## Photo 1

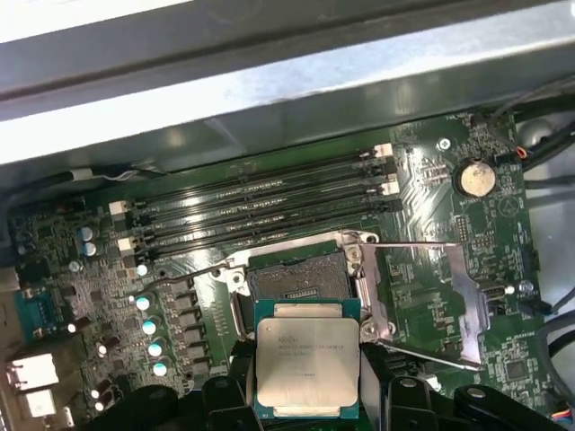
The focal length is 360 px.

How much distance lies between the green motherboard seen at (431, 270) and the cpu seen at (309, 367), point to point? 4.4 inches or so.
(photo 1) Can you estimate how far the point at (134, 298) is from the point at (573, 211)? Just about 11.2 inches.
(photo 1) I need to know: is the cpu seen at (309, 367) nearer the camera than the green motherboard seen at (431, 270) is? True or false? true
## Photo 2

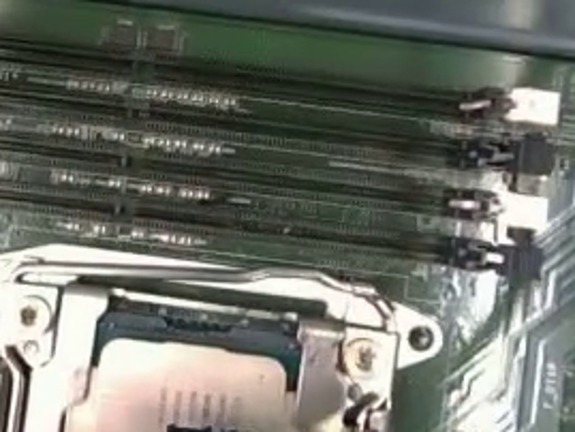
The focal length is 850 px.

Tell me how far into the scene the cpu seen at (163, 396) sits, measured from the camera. It's 6.9 inches away.
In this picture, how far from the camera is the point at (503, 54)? Around 7.4 inches.
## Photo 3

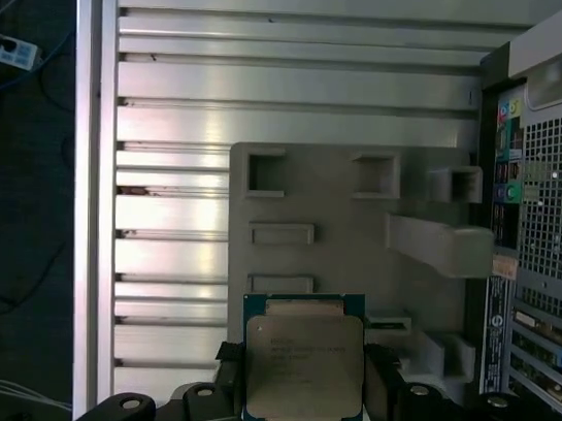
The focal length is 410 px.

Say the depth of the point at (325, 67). I'd estimate 14.4 inches.
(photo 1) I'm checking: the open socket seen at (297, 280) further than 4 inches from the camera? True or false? true
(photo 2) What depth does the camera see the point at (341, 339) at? I'd estimate 7.2 inches.
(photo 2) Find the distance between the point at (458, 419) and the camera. 7.6 inches from the camera.
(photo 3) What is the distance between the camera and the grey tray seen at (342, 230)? It's roughly 14.5 inches from the lens.
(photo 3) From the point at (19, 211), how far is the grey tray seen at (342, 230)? Around 44.9 inches, point to point.
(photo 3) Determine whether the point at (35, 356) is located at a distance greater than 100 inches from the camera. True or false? false
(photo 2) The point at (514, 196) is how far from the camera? 6.8 inches or so.
